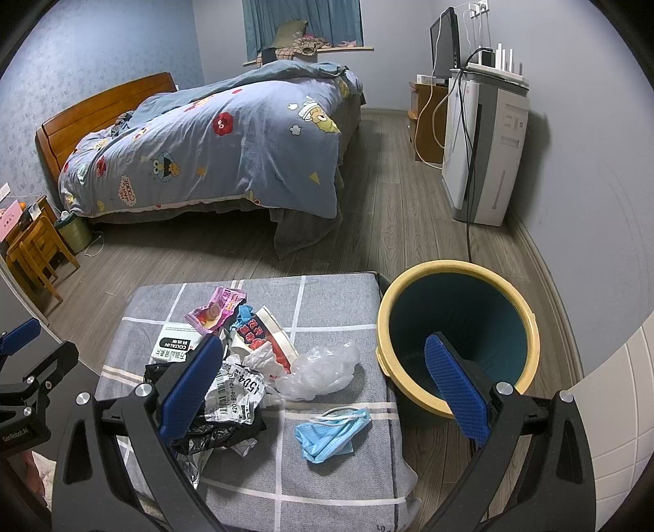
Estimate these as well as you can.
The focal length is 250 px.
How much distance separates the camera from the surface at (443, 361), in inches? ~3.6in.
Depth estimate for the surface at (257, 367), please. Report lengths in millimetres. ~284mm.
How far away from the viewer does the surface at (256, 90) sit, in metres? ~0.618m.
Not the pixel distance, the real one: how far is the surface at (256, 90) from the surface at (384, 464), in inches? ~36.0in.
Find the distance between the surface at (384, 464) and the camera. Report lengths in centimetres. ~21.4cm.
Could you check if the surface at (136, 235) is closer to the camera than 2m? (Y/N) Y.
